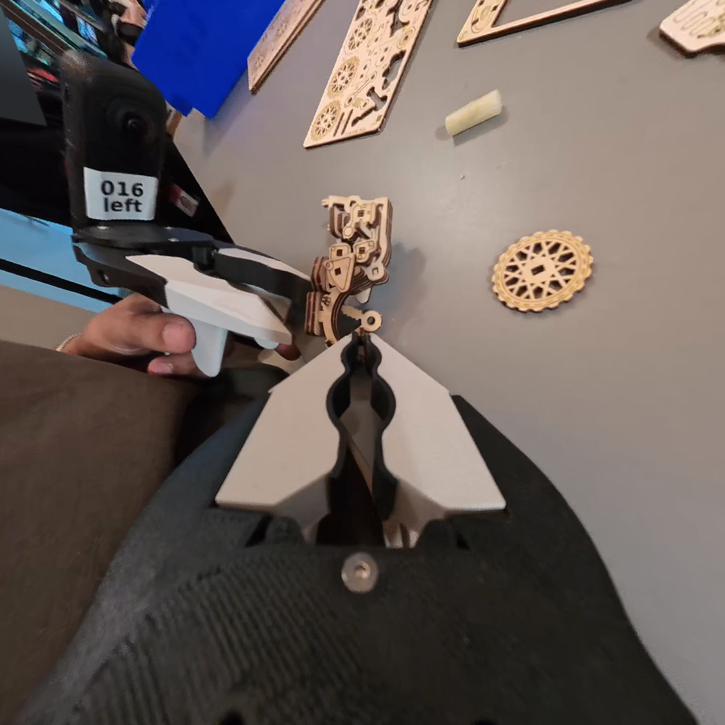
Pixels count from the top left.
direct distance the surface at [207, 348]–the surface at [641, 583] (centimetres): 20
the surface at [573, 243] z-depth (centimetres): 11
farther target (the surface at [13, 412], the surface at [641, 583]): surface at [13, 412]
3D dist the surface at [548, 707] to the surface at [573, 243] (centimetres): 13
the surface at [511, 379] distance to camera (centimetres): 12
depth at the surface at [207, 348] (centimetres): 17
